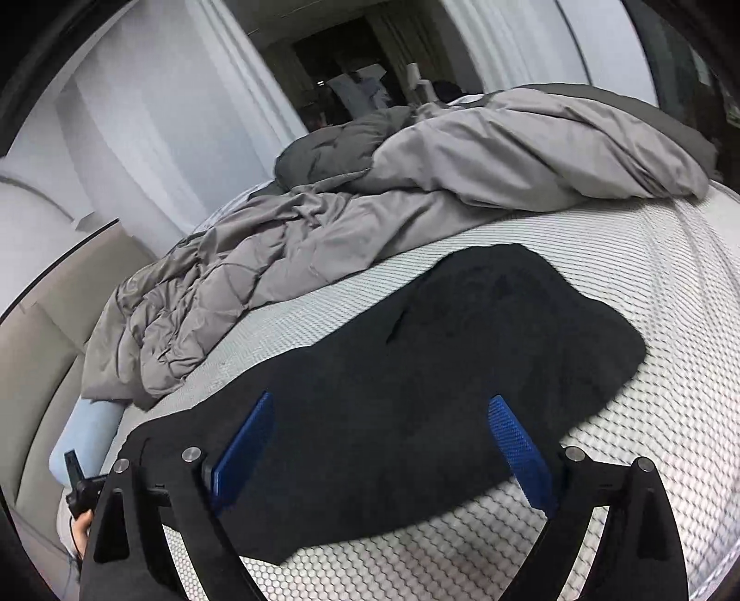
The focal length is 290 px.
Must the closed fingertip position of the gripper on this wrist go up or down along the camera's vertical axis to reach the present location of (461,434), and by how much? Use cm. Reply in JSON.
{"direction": "down", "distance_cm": 5.8}

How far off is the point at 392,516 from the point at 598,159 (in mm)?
527

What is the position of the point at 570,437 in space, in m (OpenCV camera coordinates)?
(0.142, 0.091, 0.163)

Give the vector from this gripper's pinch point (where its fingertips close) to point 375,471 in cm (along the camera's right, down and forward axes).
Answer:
(-0.5, 9.3, 8.2)

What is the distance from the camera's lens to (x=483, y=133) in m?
0.385

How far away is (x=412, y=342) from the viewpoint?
0.996ft

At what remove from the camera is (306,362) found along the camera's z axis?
0.374 meters

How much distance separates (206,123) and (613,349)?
82.93 inches

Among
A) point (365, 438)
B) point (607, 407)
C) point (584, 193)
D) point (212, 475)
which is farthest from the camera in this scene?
point (584, 193)

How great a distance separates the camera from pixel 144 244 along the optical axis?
1593 millimetres

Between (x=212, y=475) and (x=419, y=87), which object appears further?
(x=419, y=87)

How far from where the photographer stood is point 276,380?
0.373m

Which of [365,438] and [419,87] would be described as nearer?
[365,438]

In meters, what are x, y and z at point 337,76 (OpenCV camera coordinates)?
(-0.545, -2.989, 2.579)

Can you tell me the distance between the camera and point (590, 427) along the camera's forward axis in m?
0.158

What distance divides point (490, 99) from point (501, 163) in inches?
8.52

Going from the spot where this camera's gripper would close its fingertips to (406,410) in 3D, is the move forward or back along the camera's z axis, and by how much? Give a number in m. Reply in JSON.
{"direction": "forward", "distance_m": 0.118}

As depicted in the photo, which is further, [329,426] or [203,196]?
[203,196]

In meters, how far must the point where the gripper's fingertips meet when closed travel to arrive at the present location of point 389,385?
0.152

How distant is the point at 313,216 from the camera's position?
0.624 meters

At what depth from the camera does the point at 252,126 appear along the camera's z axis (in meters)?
1.331

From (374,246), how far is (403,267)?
0.263ft

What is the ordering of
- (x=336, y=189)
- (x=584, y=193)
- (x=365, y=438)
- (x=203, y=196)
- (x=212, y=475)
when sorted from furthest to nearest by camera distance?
(x=203, y=196) → (x=336, y=189) → (x=584, y=193) → (x=365, y=438) → (x=212, y=475)

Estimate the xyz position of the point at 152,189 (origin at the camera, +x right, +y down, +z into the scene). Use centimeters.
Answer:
(-160.8, -89.0, 136.3)

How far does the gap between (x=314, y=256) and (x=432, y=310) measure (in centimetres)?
36.1

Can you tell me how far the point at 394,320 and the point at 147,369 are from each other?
2.462 ft

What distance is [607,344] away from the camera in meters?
0.193
